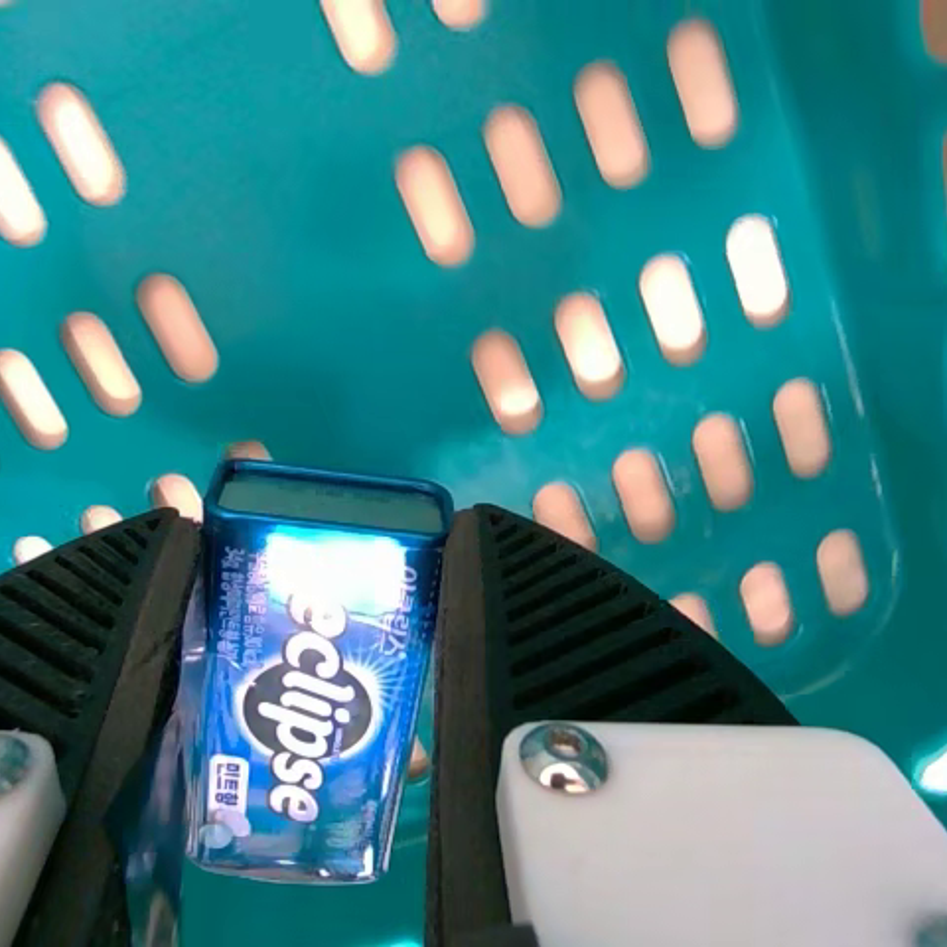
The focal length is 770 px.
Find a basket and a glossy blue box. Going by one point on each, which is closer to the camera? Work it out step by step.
Basket: pixel (640, 271), depth ≈ 15.2 cm
Glossy blue box: pixel (320, 561), depth ≈ 11.7 cm
Compare the depths: 11.7 < 15.2
Closer: glossy blue box
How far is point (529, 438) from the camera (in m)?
0.163
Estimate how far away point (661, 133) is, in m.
0.143
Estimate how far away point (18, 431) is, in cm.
16.1
